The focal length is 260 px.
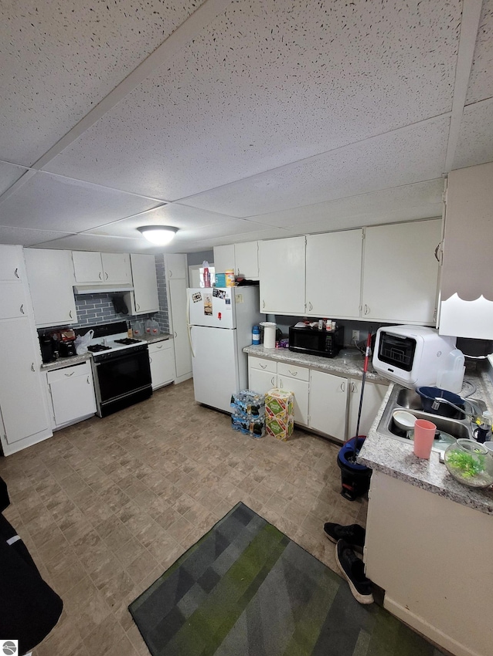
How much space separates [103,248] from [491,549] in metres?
4.04

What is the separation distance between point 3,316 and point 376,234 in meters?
3.72

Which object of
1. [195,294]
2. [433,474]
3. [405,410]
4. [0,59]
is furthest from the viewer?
[195,294]

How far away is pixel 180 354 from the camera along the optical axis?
4.45 meters

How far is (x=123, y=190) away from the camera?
1257 millimetres

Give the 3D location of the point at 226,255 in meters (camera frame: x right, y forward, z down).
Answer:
(-0.27, 3.41, -0.96)

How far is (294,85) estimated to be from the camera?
625mm

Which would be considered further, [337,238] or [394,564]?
[337,238]

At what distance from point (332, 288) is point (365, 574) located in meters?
2.20

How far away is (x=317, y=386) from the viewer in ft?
8.94

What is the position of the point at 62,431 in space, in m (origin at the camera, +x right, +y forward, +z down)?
(-2.25, 3.20, 1.26)

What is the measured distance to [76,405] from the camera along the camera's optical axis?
326cm

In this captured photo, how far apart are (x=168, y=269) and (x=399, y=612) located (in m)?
4.20

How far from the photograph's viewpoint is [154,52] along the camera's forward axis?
52 centimetres

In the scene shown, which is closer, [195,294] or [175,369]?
[195,294]

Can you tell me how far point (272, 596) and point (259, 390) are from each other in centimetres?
188

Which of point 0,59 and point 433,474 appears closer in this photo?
point 0,59

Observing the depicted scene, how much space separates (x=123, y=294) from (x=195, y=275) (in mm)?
1166

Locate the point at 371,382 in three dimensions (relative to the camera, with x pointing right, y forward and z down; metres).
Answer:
(1.13, 2.37, 0.49)

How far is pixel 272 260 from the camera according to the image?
10.0 ft

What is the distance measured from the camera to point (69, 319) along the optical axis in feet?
10.9

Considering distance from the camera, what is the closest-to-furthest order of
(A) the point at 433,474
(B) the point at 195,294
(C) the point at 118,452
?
1. (A) the point at 433,474
2. (C) the point at 118,452
3. (B) the point at 195,294

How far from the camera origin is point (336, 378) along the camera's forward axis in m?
2.58
